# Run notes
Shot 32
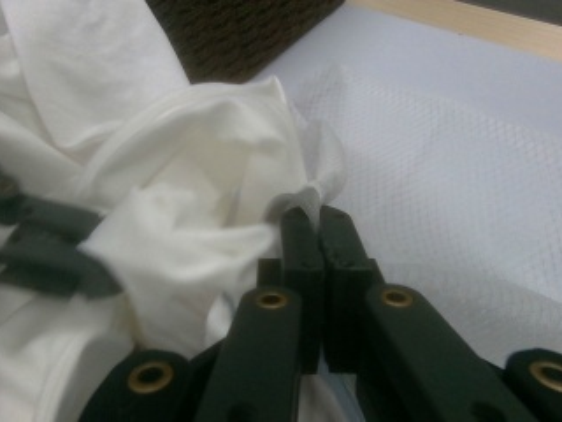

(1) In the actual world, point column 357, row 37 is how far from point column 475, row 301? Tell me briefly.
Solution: About 0.280 m, straight-line.
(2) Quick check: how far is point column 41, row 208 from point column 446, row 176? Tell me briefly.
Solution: About 0.251 m apart.
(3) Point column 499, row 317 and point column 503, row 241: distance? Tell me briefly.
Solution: Approximately 0.053 m.
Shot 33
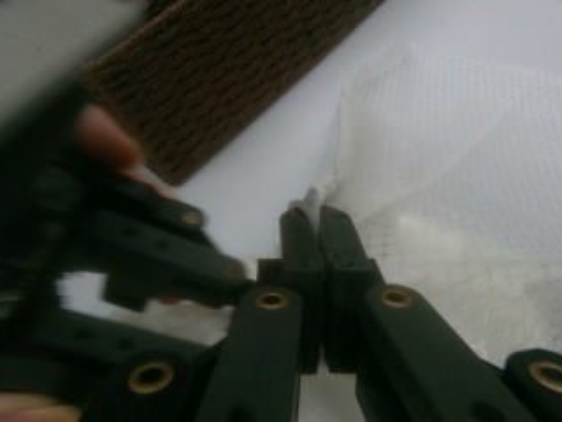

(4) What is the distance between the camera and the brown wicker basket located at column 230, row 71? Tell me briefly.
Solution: Close to 0.295 m.
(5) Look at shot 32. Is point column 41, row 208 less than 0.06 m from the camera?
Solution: no
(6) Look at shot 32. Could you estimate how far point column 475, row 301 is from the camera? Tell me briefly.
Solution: 0.220 m, roughly.
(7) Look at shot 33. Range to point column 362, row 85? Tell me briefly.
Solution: Around 0.333 m.
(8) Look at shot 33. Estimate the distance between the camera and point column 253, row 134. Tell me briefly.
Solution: Maybe 0.333 m.
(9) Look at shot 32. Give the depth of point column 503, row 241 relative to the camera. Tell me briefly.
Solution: Estimated at 0.241 m.
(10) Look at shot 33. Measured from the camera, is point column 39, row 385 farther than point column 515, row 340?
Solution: no
